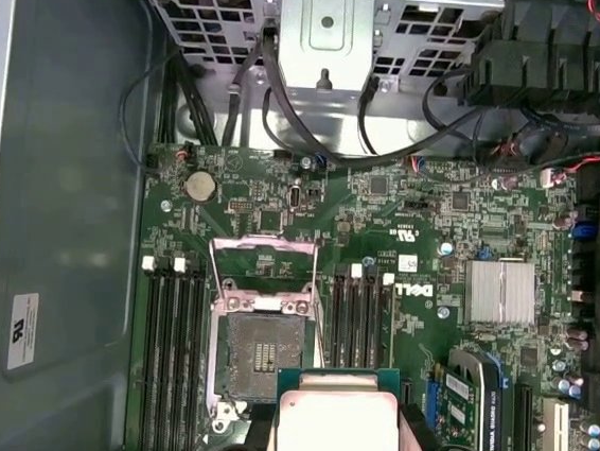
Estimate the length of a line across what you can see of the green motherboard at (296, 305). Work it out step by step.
True size ≈ 29.9 cm
Endpoints: (134, 303), (568, 311)
Size in the image = √((568 − 134)² + (311 − 303)²) = 434 px
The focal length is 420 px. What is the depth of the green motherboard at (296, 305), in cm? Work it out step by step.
Distance from the camera = focal length × true size ÷ size in the image = 420 × 29.9 ÷ 434 = 28.9 cm
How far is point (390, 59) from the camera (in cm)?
28.6
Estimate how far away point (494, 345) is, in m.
0.289
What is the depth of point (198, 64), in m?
0.305
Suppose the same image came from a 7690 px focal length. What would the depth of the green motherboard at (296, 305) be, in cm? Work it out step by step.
Distance from the camera = focal length × true size ÷ size in the image = 7690 × 29.9 ÷ 434 = 529.8 cm
